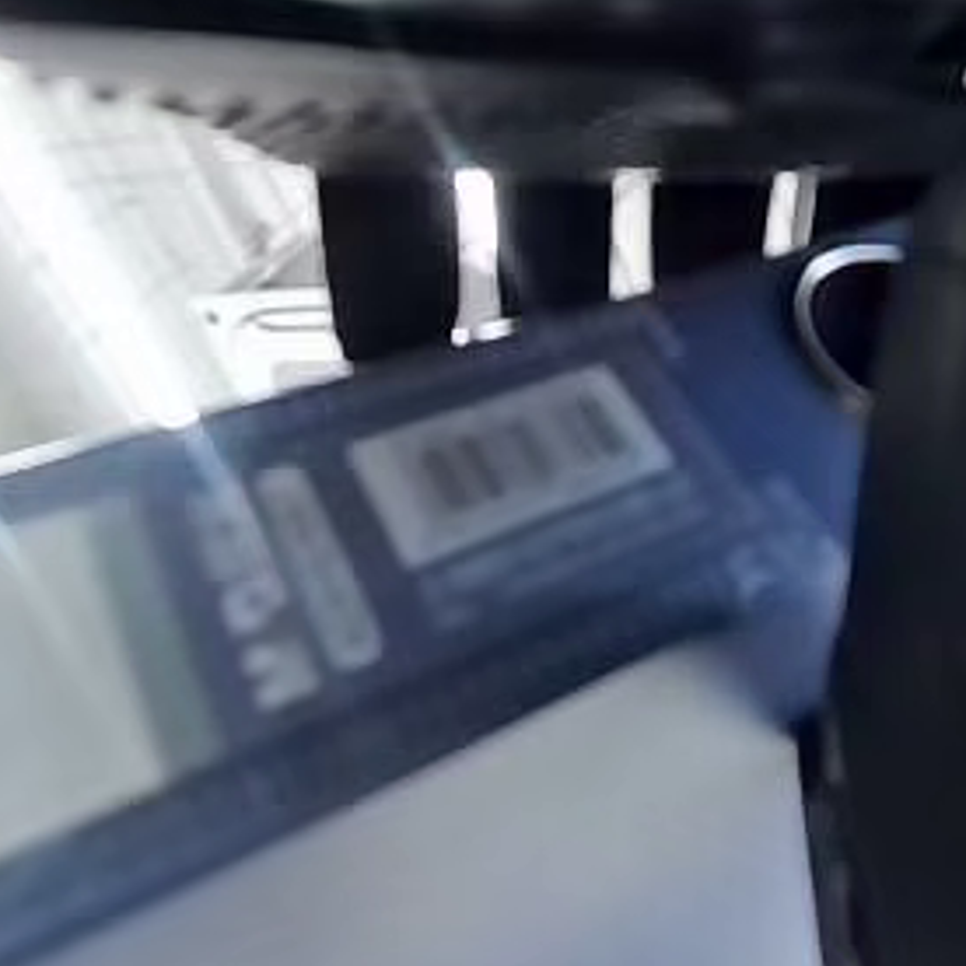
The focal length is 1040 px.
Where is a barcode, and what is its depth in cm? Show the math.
Location: (463, 477)
Edge pixels: (377, 509), (643, 411)
Span in pixels = √((643 - 377)² + (509 - 411)²) = 283 px
True span ≈ 2.3 cm
Depth = focal length · true span / span in pixels = 1040 · 2.3 / 283 = 8.5 cm
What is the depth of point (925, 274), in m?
0.057
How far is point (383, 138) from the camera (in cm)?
6.6
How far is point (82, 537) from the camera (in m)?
0.077
